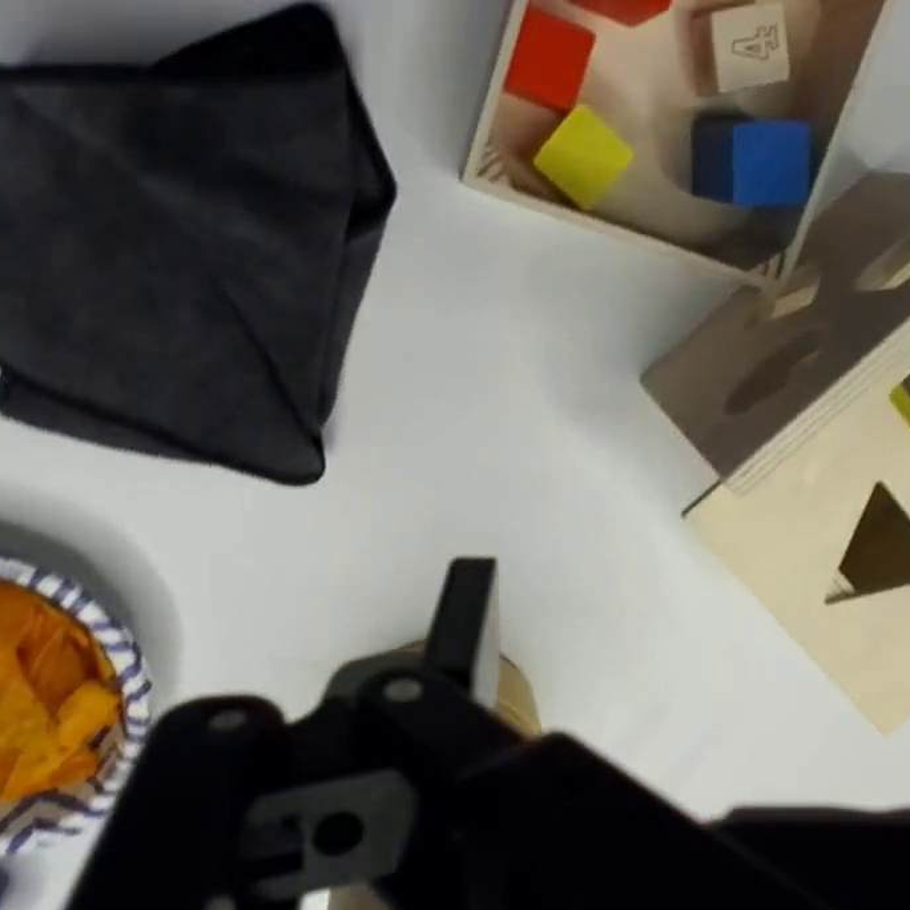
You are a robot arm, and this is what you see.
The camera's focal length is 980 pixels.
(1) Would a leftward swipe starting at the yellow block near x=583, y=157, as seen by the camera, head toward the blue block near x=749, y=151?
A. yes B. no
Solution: B. no
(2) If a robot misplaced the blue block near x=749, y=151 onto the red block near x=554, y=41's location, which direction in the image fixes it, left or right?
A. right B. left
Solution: A. right
